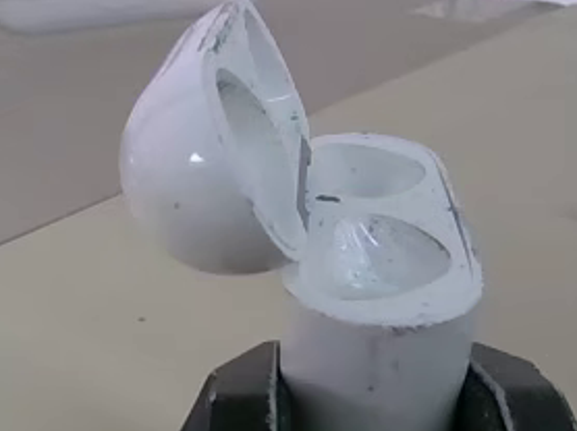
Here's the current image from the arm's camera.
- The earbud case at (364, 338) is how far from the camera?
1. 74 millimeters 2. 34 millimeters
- 1
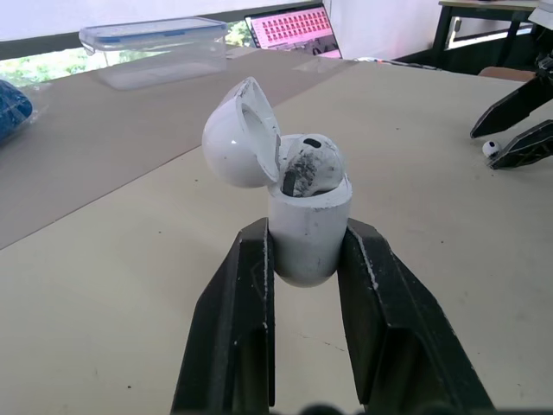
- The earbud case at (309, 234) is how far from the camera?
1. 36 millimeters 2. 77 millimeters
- 2
